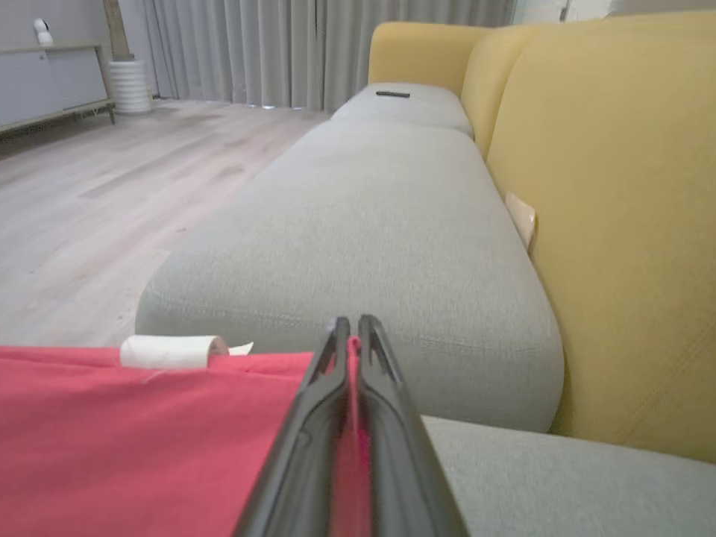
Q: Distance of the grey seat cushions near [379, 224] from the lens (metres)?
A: 0.58
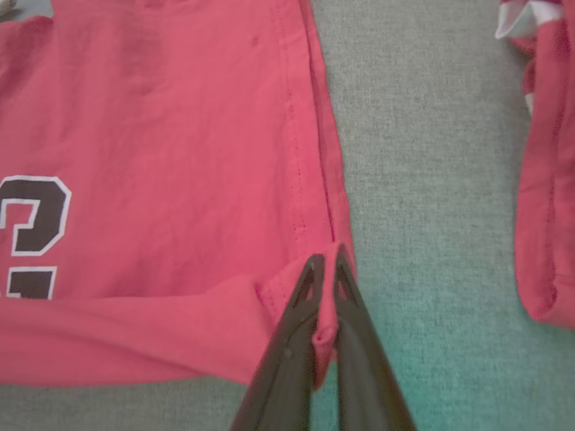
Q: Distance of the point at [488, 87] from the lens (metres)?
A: 0.14
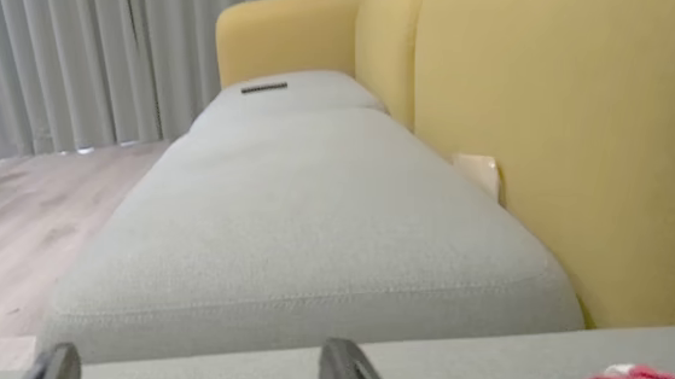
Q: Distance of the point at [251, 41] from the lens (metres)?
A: 2.88
